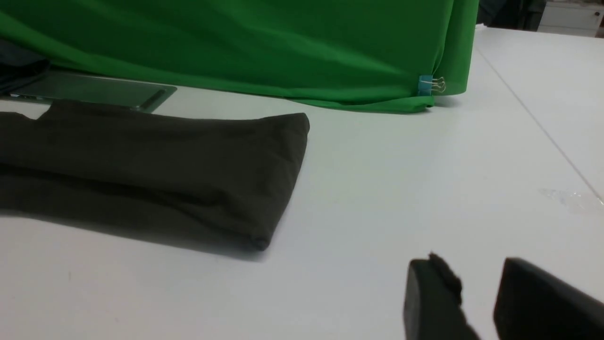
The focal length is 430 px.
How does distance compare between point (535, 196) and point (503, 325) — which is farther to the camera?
point (535, 196)

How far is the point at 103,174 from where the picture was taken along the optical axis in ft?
1.192

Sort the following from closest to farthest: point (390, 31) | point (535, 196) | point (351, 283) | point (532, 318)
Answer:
1. point (532, 318)
2. point (351, 283)
3. point (535, 196)
4. point (390, 31)

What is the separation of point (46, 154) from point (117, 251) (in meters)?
0.125

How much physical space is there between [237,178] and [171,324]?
0.166m

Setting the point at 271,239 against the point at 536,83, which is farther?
the point at 536,83

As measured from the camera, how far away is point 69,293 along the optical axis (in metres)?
0.308

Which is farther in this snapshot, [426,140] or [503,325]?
[426,140]

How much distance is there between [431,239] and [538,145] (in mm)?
284

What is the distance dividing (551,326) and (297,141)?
42.6 centimetres

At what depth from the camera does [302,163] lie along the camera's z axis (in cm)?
49.1

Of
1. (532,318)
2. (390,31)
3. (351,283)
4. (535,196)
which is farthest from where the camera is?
(390,31)

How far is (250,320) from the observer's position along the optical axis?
29.7 centimetres

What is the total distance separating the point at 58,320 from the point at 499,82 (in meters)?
0.776

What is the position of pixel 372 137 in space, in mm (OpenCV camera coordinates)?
(81, -54, 565)

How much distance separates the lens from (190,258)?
0.345m

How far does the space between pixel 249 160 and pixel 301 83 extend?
0.843ft

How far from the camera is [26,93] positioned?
0.610 m

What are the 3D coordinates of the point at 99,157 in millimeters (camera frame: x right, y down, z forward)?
(-214, -20, 434)

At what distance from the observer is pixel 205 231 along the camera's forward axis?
0.361m

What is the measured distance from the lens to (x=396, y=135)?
575 mm

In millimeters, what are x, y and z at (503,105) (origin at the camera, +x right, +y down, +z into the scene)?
(312, -118, 697)

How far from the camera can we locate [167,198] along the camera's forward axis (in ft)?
1.199
